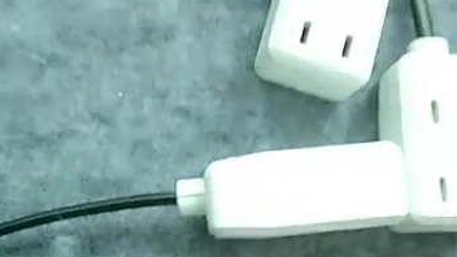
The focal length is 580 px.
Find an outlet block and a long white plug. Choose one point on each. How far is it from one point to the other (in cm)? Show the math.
Outlet block: at (447, 142), depth ≈ 15.5 cm
Long white plug: at (304, 190), depth ≈ 14.3 cm
Difference in the image plane ≈ 4.1 cm
Depth difference = 15.5 − 14.3 = 1.2 cm
Distance = √(difference in the image plane² + depth difference²) = √(4.1² + 1.2²) = 4.3 cm
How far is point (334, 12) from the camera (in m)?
0.158
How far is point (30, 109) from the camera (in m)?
0.163
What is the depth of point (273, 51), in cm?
15.5
